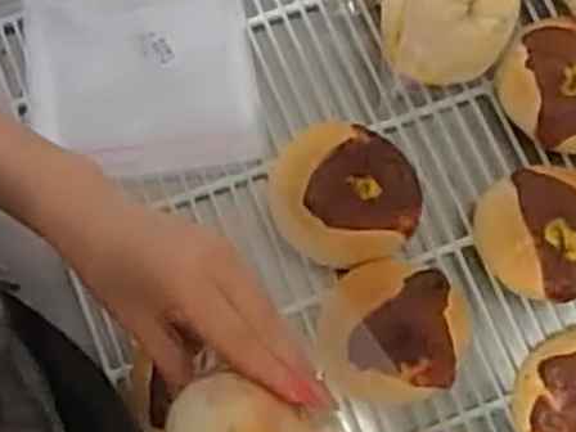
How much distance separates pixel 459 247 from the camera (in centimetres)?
71.6

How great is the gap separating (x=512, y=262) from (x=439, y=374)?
10.0 centimetres

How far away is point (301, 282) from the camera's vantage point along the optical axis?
694 millimetres

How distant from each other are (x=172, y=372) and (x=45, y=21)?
0.392m

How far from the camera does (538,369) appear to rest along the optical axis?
0.661 meters

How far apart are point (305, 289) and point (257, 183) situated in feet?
0.302

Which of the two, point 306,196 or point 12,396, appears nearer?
point 12,396

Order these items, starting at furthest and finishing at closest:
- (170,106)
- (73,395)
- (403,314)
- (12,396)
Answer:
(170,106) > (403,314) > (73,395) > (12,396)

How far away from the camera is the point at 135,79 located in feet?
2.347

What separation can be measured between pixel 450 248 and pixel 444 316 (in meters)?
0.083

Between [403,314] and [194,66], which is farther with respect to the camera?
[194,66]

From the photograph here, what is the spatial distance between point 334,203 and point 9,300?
0.240 meters

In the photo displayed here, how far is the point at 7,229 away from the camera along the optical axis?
688 millimetres

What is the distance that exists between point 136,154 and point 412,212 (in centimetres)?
21.1

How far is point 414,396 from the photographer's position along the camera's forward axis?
0.668m

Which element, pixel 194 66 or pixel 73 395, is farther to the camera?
pixel 194 66

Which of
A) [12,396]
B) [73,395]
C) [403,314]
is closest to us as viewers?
[12,396]

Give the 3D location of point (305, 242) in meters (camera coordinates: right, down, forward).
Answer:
(0.012, 0.019, 0.660)

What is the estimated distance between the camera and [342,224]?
65.9 cm

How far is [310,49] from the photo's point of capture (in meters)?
0.744

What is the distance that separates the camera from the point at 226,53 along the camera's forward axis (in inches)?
28.54

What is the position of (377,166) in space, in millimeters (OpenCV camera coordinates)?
(65, -37, 680)

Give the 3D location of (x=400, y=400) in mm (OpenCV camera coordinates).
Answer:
(81, 134, 678)
